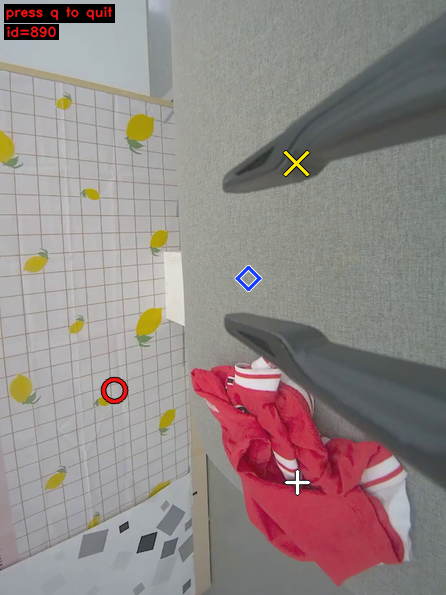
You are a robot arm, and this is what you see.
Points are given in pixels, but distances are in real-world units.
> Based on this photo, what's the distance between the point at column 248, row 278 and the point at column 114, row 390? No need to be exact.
about 765 millimetres
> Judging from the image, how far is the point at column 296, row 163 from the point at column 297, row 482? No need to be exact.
about 280 millimetres
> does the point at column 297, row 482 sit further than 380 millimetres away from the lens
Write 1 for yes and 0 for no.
0
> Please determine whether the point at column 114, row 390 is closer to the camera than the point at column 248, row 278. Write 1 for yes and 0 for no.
0
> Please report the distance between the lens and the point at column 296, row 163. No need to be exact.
about 77 millimetres
